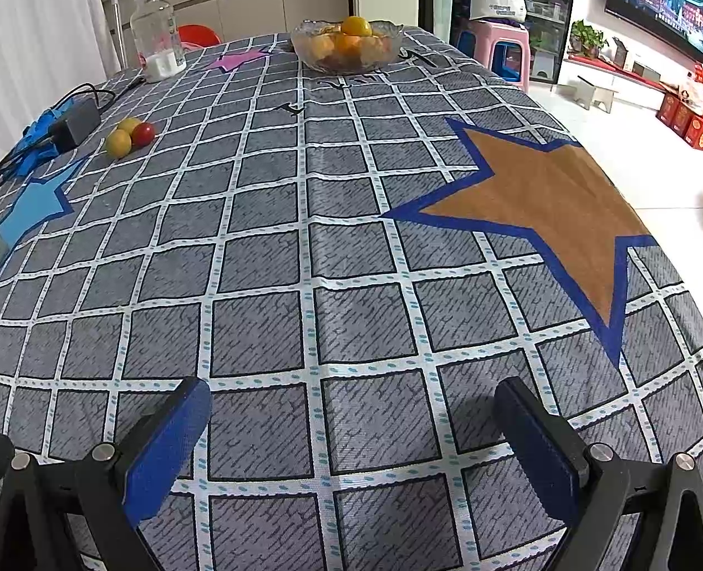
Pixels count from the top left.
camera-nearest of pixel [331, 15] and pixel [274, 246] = pixel [274, 246]
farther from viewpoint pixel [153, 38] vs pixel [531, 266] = pixel [153, 38]
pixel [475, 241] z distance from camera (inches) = 6.1
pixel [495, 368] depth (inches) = 4.6
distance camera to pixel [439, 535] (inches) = 3.3
